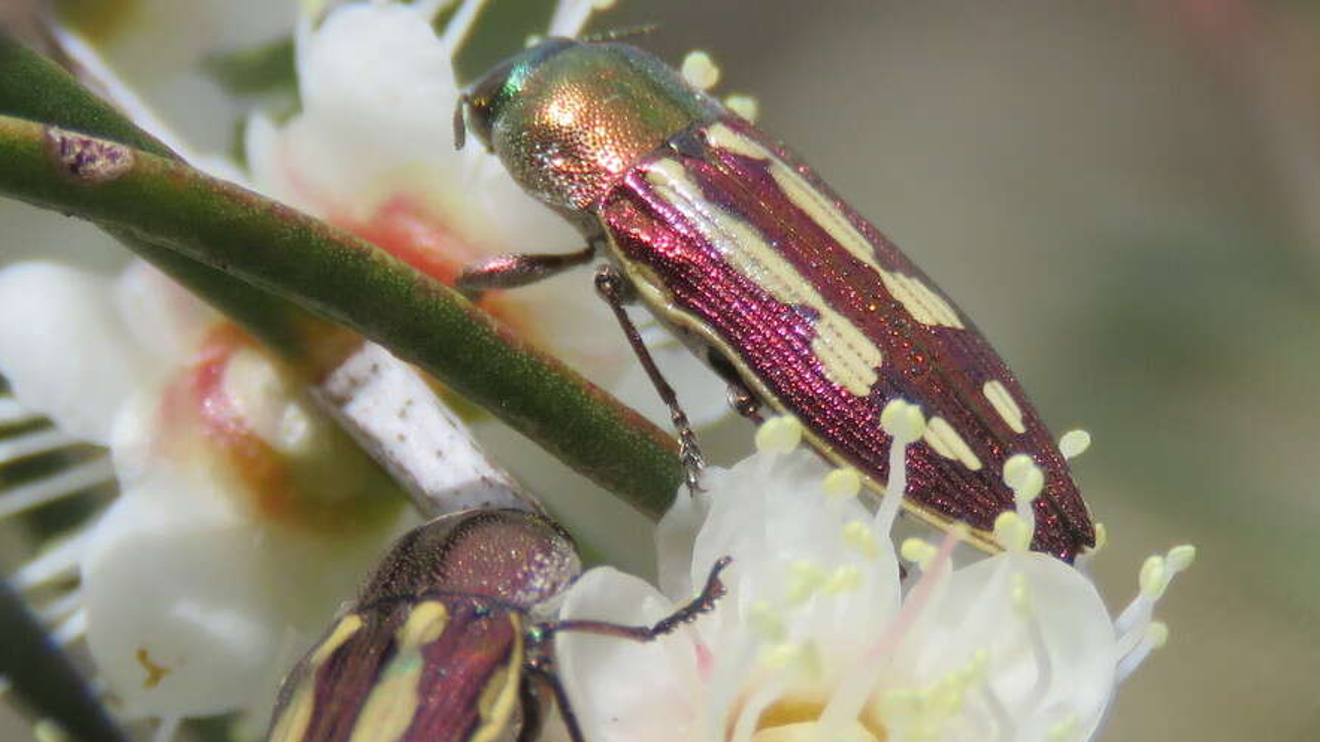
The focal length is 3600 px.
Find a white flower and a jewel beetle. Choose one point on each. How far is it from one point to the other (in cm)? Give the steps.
White flower: at (862, 708), depth ≈ 5.1 cm
Jewel beetle: at (769, 288), depth ≈ 5.6 cm
Difference in the image plane ≈ 0.6 cm
Depth difference = 5.6 - 5.1 = 0.5 cm
Distance = sqrt(difference in the image plane^2 + depth difference^2) = sqrt(0.6^2 + 0.5^2) = 0.8 cm
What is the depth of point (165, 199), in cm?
4.8
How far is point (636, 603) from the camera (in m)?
0.050
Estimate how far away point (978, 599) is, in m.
0.051
